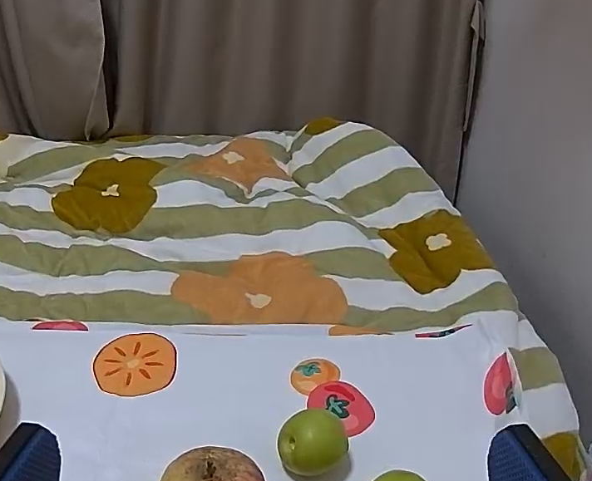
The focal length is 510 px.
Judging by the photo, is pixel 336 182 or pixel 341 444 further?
pixel 336 182

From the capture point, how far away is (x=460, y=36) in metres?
1.307

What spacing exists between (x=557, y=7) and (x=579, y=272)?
23.07 inches

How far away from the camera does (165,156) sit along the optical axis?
125.8 cm

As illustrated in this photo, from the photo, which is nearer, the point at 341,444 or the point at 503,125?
the point at 341,444

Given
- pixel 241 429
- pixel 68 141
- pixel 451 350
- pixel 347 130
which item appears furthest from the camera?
pixel 68 141

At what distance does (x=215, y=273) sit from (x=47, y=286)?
31.0 centimetres

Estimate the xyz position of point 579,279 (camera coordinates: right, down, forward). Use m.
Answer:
(0.587, 0.070, 0.939)

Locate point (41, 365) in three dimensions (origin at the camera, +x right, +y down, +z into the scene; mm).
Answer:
(-248, 118, 443)

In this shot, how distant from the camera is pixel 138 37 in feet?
4.080

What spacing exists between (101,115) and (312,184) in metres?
0.595

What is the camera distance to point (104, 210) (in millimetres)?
1018

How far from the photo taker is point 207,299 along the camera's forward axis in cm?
81.3

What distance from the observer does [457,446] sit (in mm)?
398

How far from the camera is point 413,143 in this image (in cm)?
154.5

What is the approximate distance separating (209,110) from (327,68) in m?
0.361

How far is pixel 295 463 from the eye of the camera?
1.151 feet

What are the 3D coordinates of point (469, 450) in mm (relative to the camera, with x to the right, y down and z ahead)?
(151, 177, 394)

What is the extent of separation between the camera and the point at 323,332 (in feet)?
1.748

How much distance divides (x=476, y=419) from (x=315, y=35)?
1185 mm

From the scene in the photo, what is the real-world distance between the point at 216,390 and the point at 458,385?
0.752ft

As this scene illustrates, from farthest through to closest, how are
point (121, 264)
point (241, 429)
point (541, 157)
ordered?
point (541, 157), point (121, 264), point (241, 429)

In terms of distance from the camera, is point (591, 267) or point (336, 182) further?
point (336, 182)
